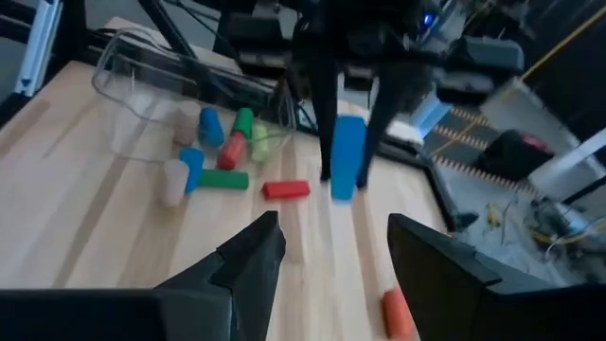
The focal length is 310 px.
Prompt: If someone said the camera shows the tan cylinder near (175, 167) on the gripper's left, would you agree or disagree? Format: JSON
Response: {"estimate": "agree"}

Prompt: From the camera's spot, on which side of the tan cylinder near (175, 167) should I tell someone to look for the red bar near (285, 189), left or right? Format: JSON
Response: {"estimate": "right"}

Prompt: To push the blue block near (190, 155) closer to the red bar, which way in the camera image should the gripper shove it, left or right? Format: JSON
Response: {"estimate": "right"}

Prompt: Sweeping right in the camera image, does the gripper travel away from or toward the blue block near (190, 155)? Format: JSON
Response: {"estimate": "away from"}

